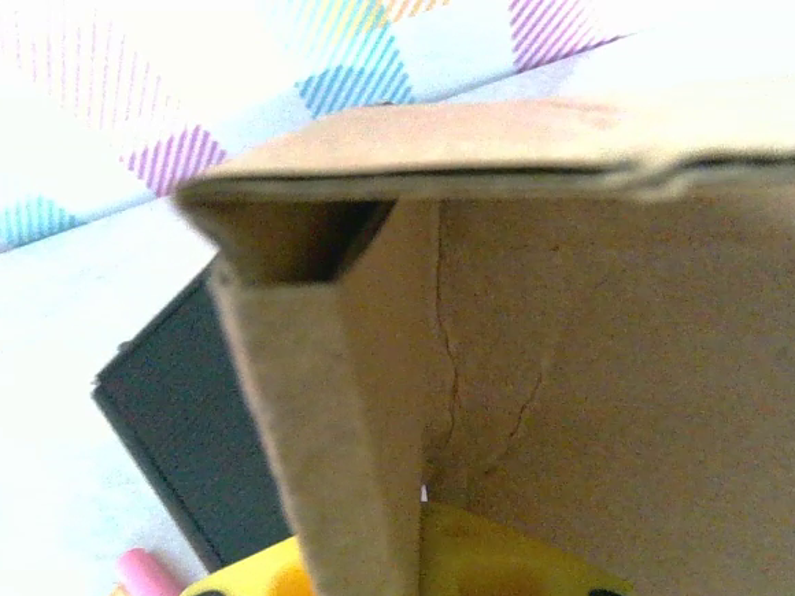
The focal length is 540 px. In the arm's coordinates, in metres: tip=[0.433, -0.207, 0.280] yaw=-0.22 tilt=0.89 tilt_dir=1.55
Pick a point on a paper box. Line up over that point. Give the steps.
Paper box: pixel (628, 344)
Spot straight below the gripper: (405, 534)
Error right in the picture ≈ 0.045 m
Error up in the picture ≈ 0.039 m
Picture right, in the arm's axes = (cos(yaw), sin(yaw)) = (cos(-0.22), sin(-0.22)) = (0.976, -0.218)
Picture up, in the arm's axes = (-sin(yaw), cos(yaw)) = (0.218, 0.976)
Move = error right * picture right + error up * picture up = 0.045 * (0.976, -0.218) + 0.039 * (0.218, 0.976) = (0.052, 0.028) m
Target = tip + move = (0.433, -0.207) + (0.052, 0.028) = (0.485, -0.179) m
Length of the move = sqrt(0.052^2 + 0.028^2) = 0.059 m
Lined up before the move (within 0.02 m)? 0.059 >= 0.02, so no
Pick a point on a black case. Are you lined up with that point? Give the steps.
Black case: pixel (191, 413)
Spot straight below the gripper: (405, 534)
Error right in the picture ≈ -0.183 m
Error up in the picture ≈ 0.083 m
Picture right, in the arm's axes = (cos(yaw), sin(yaw)) = (cos(-0.22), sin(-0.22)) = (0.976, -0.218)
Picture up, in the arm's axes = (-sin(yaw), cos(yaw)) = (0.218, 0.976)
Move = error right * picture right + error up * picture up = -0.183 * (0.976, -0.218) + 0.083 * (0.218, 0.976) = (-0.161, 0.121) m
Target = tip + move = (0.433, -0.207) + (-0.161, 0.121) = (0.272, -0.086) m
Length of the move = sqrt((-0.161)^2 + 0.121^2) = 0.201 m
Lined up (within 0.02 m)? 0.201 >= 0.02, so no
